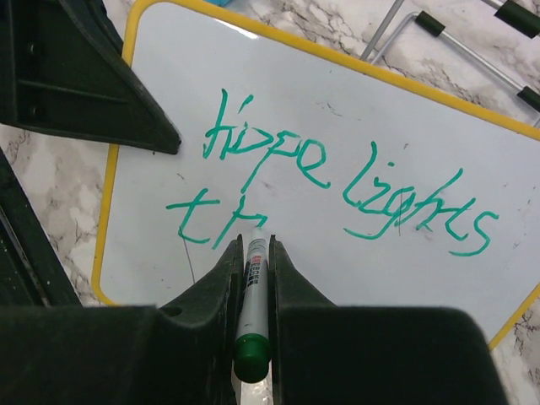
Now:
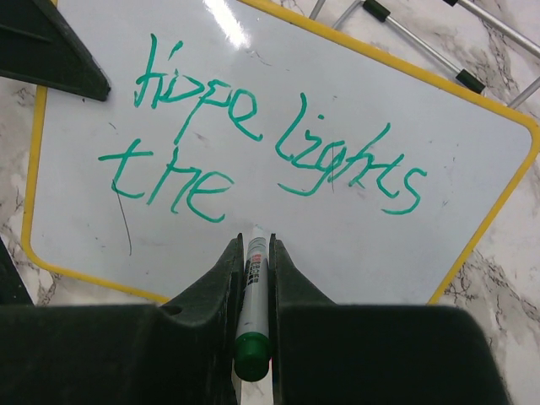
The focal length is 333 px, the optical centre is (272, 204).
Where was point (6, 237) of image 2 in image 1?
[68, 268]
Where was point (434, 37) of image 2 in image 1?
[493, 51]
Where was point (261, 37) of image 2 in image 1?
[333, 88]
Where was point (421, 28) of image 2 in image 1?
[478, 42]
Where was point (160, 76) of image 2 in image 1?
[230, 128]
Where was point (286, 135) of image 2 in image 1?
[354, 182]
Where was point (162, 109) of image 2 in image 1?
[230, 160]
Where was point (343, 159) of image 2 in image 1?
[412, 204]
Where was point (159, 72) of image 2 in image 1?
[228, 125]
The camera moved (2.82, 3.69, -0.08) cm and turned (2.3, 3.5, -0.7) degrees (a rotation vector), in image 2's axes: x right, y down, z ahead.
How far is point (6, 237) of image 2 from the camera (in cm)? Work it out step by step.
Same point in image 1: (68, 268)
Lens distortion: small
Corrected for the turn = (68, 268) rotated by (-2.3, -3.5, 0.7) degrees = (36, 282)
Disparity in y = 282 - 237 = 45 px
Pixels from centre = 282 - 204 = 78 px
Depth = (focal length * move down - pixels from centre * move ahead) / disparity = (333 * 3.69 - 78 * (-0.08)) / 45 = (1228.77 - (-6.24)) / 45 = 1235.01 / 45 = 27.4 cm
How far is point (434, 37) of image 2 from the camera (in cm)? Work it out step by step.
Same point in image 1: (493, 51)
Lens distortion: small
Corrected for the turn = (493, 51) rotated by (-2.3, -3.5, 0.7) degrees = (463, 75)
Disparity in y = 75 - 37 = 38 px
Pixels from centre = 75 - 204 = -129 px
Depth = (focal length * move down - pixels from centre * move ahead) / disparity = (333 * 3.69 - (-129) * (-0.08)) / 38 = (1228.77 - 10.32) / 38 = 1218.45 / 38 = 32.1 cm
